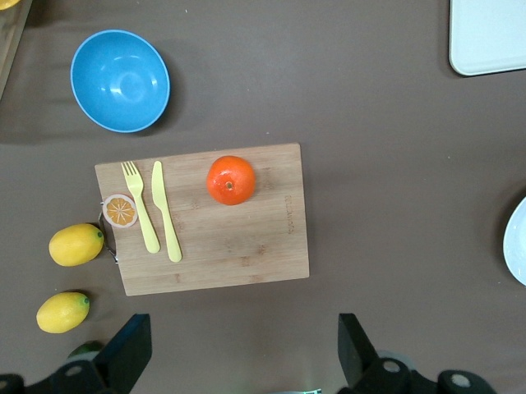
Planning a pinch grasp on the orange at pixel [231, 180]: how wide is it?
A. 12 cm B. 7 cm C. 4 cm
B. 7 cm
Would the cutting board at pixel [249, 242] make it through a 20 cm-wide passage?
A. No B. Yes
A. No
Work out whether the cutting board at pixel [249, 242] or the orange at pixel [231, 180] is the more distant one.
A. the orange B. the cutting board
B. the cutting board
